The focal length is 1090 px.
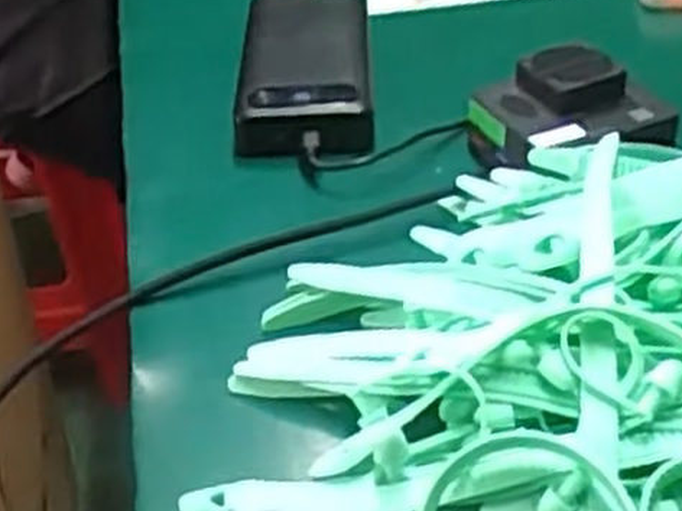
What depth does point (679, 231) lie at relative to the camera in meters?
0.41

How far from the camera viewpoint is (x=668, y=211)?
0.43 metres

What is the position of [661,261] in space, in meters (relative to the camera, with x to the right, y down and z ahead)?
(0.119, 0.002, 0.413)

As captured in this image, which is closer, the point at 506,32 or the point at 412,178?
the point at 412,178

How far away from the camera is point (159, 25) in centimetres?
69.8

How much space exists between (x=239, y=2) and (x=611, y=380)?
0.40 meters

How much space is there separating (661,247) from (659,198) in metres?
0.03

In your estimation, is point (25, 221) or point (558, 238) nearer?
point (558, 238)

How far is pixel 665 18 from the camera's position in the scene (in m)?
0.66

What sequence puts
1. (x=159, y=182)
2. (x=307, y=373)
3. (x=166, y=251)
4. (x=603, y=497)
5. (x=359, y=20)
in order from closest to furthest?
(x=603, y=497)
(x=307, y=373)
(x=166, y=251)
(x=159, y=182)
(x=359, y=20)

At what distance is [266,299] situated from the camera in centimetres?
46.8

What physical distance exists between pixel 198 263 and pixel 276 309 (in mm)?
49

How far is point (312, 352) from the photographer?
42.7 centimetres

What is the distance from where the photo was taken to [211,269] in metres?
0.48

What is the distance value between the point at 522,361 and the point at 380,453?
0.06 metres

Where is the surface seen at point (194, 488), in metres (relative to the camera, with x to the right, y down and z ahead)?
(-0.052, 0.082, 0.385)

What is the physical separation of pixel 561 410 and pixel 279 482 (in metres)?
0.10

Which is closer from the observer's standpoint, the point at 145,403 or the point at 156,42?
the point at 145,403

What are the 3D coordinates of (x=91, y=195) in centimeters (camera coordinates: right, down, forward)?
(-39.4, -9.5, 170.6)

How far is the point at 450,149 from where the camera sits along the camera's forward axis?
55.4cm

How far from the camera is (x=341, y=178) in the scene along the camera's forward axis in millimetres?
536

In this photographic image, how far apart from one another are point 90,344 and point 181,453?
3.382 ft

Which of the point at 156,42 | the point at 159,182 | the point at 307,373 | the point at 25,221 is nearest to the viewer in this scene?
the point at 307,373
